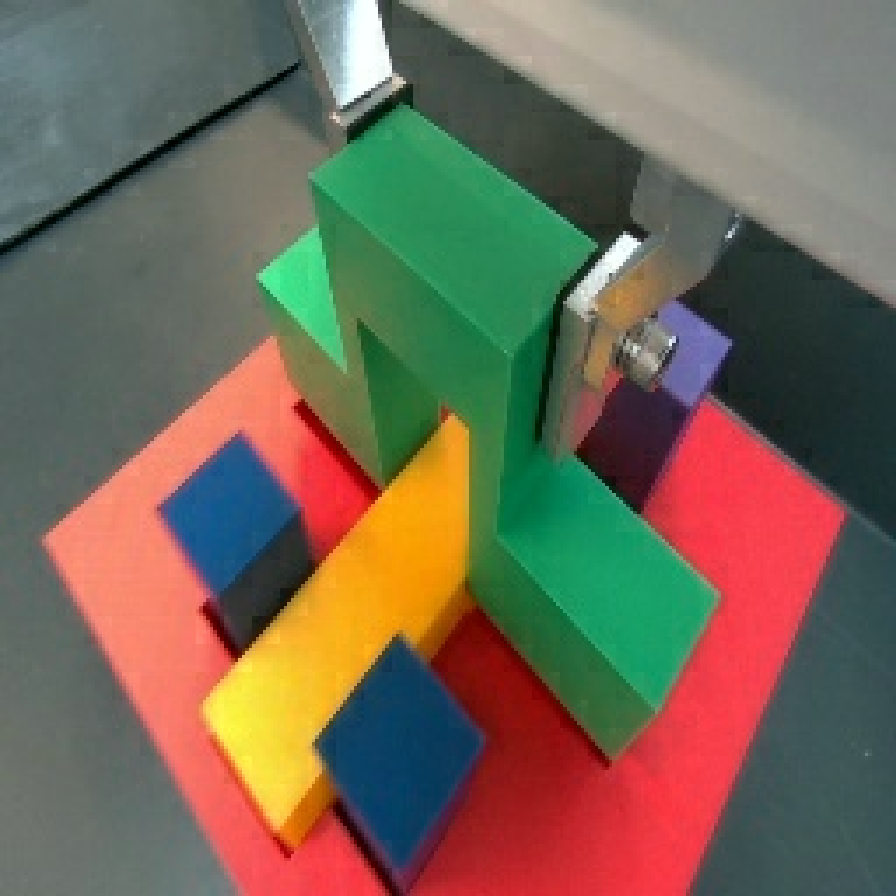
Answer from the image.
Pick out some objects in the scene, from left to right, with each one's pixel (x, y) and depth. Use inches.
blue block: [246, 537], 6.1 in
blue block: [400, 754], 5.2 in
yellow block: [404, 565], 7.1 in
red square board: [540, 813], 6.9 in
purple block: [635, 435], 7.9 in

